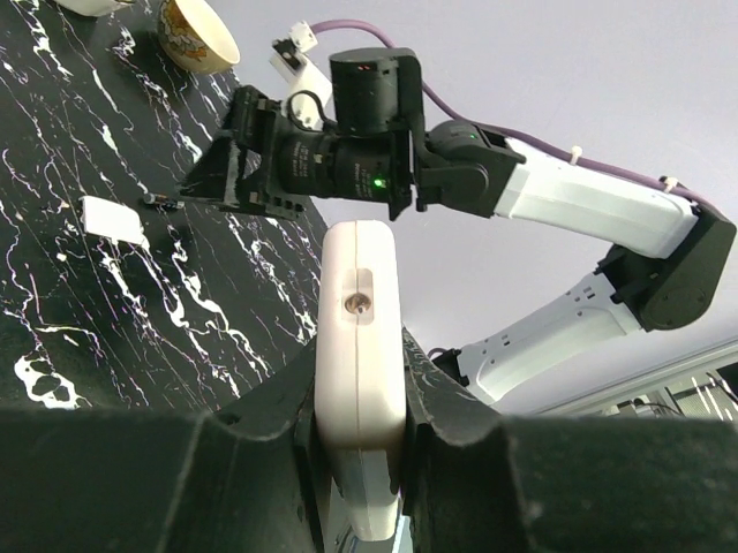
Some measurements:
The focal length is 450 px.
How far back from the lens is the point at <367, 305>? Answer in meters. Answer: 0.090 meters
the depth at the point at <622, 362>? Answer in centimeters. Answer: 83.5 centimeters
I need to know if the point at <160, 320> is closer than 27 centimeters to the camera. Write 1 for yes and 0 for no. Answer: 0
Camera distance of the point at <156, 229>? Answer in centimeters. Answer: 41.8 centimeters
